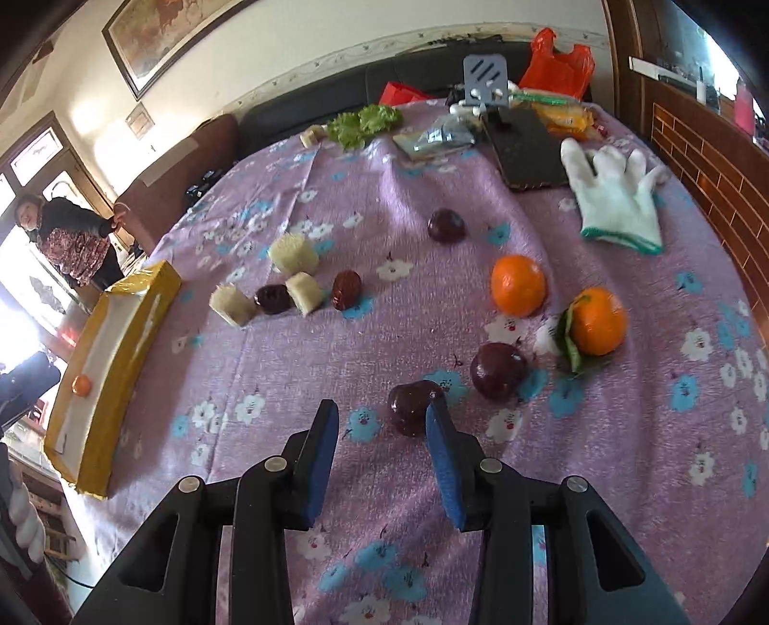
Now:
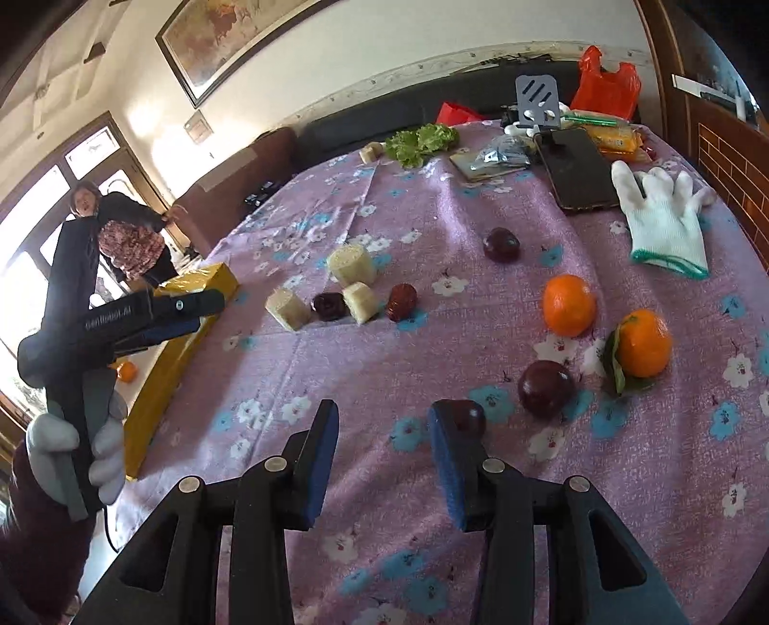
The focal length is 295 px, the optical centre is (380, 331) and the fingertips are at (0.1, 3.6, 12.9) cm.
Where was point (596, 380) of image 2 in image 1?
[550, 359]
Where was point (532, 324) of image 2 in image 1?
[481, 305]
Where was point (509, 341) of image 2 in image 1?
[458, 323]
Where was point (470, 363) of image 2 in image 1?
[420, 348]
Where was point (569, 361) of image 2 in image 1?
[521, 341]
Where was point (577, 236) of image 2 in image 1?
[525, 213]
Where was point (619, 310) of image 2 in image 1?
[570, 287]
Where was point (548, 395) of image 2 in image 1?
[502, 377]
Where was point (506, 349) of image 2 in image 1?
[455, 331]
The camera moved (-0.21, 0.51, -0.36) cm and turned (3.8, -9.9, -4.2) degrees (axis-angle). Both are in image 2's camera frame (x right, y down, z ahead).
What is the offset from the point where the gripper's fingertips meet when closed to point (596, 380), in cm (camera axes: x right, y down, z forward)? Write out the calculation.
Match in image 1: (550, 359)
Lens distortion: too large to triangulate
Estimated depth ≈ 11.9 cm
Right of the camera ≈ 11.0 cm
Down from the camera ≈ 2.5 cm
From the fingertips = (right, down, depth) − fingertips = (11.0, 2.5, 11.9) − (0.1, 3.6, 12.9) = (10.9, -1.1, -1.0) cm
Would the fingertips close on that exact spot? no
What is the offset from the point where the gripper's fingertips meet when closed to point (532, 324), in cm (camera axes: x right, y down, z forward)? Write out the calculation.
Match in image 1: (481, 305)
Lens distortion: too large to triangulate
Estimated depth ≈ 16.9 cm
Right of the camera ≈ 9.6 cm
Down from the camera ≈ -0.4 cm
From the fingertips = (right, down, depth) − fingertips = (9.6, -0.4, 16.9) − (0.1, 3.6, 12.9) = (9.5, -4.0, 4.0) cm
Would the fingertips close on that exact spot? no
